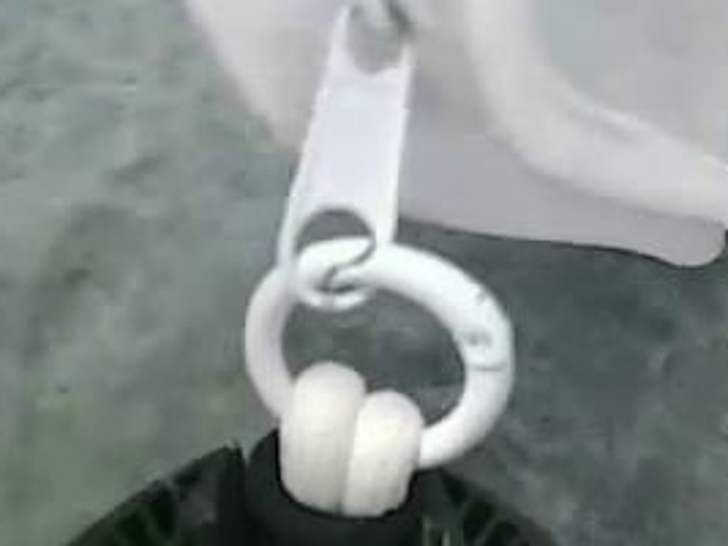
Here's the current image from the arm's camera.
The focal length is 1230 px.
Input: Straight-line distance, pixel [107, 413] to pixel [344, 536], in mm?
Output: 125 mm
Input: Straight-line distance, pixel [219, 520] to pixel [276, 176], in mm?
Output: 165 mm
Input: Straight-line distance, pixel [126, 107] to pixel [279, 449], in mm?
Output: 167 mm
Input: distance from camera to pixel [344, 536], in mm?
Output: 122 mm
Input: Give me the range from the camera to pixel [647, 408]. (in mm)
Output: 254 mm
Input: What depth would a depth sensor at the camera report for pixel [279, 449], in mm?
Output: 130 mm
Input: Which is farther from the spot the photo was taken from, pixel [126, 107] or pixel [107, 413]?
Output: pixel [126, 107]
